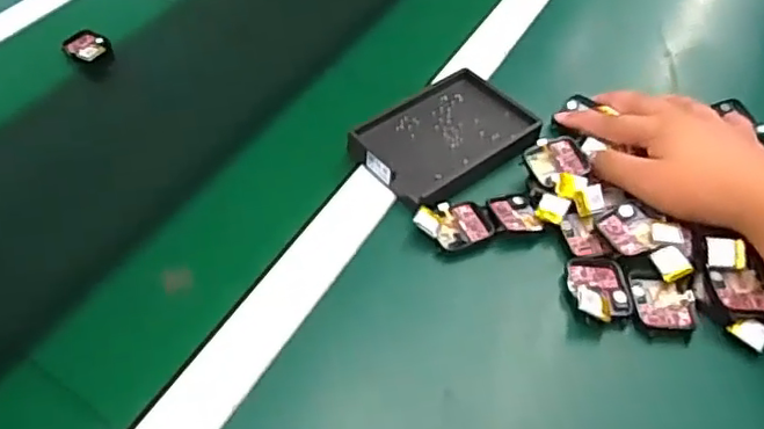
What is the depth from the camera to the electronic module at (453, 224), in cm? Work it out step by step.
Edge pixels: (415, 226), (486, 214)
True size across the line of sight ~ 5.3 cm
Size in pixels = sqrt((486 - 415)**2 + (226 - 214)**2) = 72 px
Focal length ~ 660 px
Depth = focal length * true size / size in pixels = 660 * 5.3 / 72 = 48.6 cm
